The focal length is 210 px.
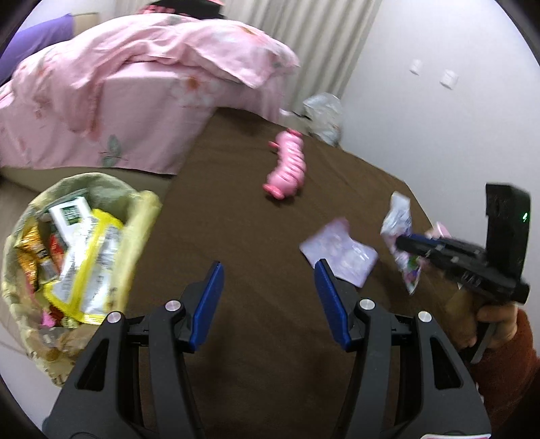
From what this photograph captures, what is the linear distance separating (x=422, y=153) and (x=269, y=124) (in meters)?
0.824

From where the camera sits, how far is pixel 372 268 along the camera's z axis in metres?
0.221

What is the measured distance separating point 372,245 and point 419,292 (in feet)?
0.353

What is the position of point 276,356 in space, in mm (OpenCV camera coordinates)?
(6, 103, 126)

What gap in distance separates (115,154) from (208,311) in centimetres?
54.8

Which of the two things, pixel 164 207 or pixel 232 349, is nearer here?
pixel 232 349

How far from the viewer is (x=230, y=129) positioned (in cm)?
31.2

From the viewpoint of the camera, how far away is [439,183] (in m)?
0.634

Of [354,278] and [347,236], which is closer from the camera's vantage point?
[354,278]

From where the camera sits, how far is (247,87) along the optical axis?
0.339 metres

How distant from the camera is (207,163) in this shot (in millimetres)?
239

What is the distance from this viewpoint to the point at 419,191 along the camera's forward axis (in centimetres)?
75.6

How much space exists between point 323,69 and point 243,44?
1886mm

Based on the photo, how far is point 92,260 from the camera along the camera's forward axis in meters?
0.139

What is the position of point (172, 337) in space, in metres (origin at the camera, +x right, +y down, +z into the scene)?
(-0.032, 0.041, 0.056)

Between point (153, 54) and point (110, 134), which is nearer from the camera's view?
point (153, 54)

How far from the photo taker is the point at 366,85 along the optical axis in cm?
131.8
